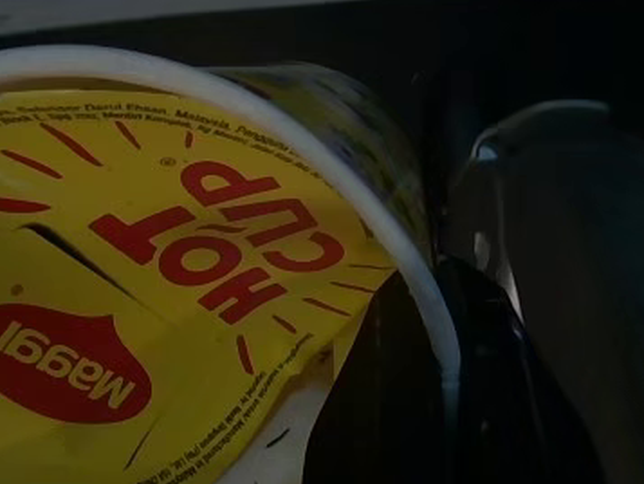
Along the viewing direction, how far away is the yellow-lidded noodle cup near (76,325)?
I'd say 119 mm.
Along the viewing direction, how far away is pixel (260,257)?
I'd say 128 mm.
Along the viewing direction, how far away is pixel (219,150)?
I'd say 99 mm.
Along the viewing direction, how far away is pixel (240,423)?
I'd say 132 mm.
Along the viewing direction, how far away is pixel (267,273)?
I'd say 130 mm.
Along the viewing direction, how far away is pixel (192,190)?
I'd say 112 mm.
